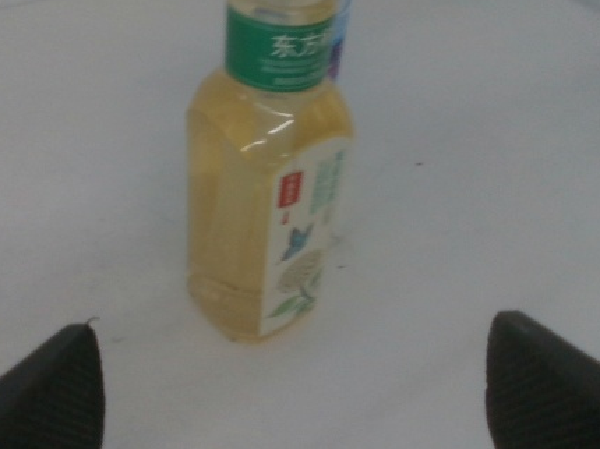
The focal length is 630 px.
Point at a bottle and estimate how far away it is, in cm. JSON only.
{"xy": [268, 119], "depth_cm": 23.3}
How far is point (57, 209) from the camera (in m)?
0.382
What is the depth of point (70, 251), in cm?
35.9
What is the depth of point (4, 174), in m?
0.399
